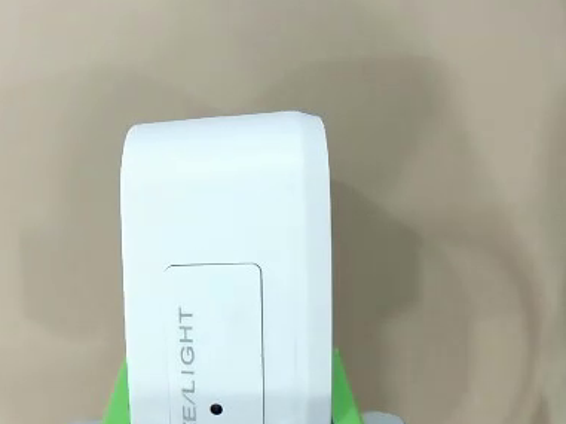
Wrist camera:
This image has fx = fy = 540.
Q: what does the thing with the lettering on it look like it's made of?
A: it looks like it's made of smooth, hard plastic.
Q: What is the distance between the camera and pixel [229, 400], in centimeters? Digits only.
A: 11.1
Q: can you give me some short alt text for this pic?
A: a white device with grey lettering ending in "light" is held between green gripper fingers over a beige surface.
Q: How far is the clock at [225, 360] from me, looking through this camera, in centimeters? Digits only.
A: 11.2
Q: Which is farther from the spot the photo was taken from, pixel [294, 195] or pixel [535, 131]?
A: pixel [535, 131]
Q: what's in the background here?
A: a plain beige surface with soft shadows
